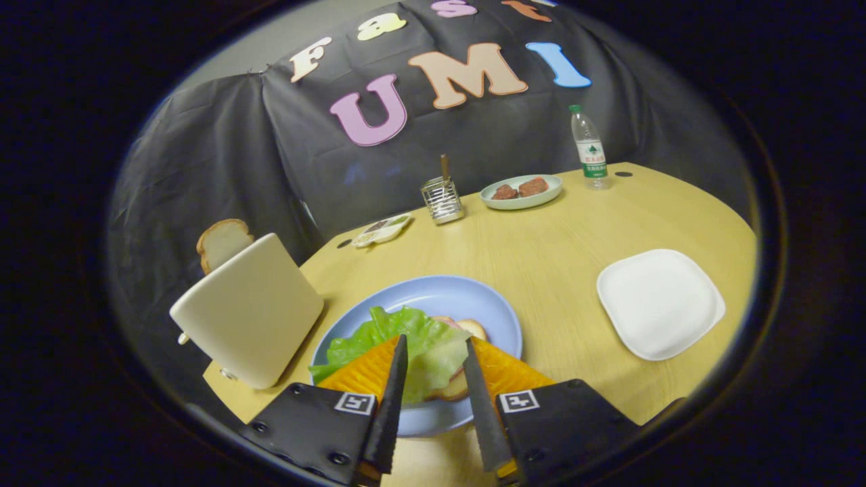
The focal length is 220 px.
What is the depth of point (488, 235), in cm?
39.7
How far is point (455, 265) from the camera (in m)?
0.34
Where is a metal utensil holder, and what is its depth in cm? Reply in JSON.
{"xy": [442, 199], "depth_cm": 51.5}
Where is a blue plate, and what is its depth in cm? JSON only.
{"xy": [487, 305], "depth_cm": 21.0}
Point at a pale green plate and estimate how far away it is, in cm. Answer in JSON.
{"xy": [521, 191], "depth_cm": 49.9}
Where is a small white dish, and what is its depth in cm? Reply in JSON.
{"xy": [382, 230], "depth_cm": 61.6}
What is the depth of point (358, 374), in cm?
9.2
